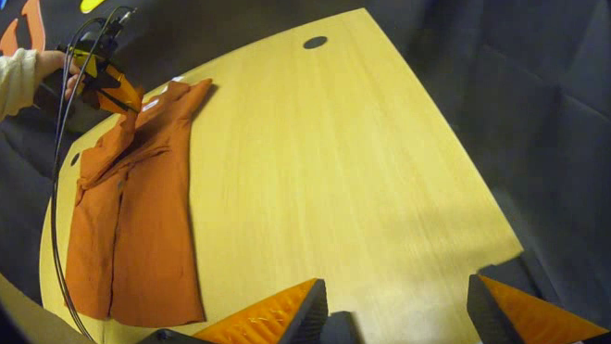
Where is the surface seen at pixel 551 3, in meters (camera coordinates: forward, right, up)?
(0.345, 0.451, 0.392)

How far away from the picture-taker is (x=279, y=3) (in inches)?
23.86

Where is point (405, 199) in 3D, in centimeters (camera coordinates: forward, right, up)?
(28.9, 10.1, -3.3)

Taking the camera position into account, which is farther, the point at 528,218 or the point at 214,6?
the point at 528,218

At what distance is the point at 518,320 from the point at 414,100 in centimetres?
35.1

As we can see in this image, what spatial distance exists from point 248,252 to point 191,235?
103 millimetres

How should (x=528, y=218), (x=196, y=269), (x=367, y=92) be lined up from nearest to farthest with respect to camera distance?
(x=196, y=269) < (x=367, y=92) < (x=528, y=218)

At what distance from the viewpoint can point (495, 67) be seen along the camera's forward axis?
24.26 inches

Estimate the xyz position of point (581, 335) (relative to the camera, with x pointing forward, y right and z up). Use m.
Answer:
(0.054, 0.087, -0.069)

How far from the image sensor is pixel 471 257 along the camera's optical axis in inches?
8.77

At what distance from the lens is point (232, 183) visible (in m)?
0.409

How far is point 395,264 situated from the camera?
0.253 m

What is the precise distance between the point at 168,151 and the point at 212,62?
355mm

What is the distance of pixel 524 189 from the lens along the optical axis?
69.4 cm

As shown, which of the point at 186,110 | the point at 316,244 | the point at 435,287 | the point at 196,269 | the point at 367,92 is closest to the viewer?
the point at 435,287

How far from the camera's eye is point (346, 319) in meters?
0.228

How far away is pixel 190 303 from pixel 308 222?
19.0 centimetres

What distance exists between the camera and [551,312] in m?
0.075

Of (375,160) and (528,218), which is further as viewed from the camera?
(528,218)

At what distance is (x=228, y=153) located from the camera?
0.453 m

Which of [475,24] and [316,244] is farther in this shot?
[475,24]

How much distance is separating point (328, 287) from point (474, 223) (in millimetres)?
156

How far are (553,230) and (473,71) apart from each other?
0.589 metres
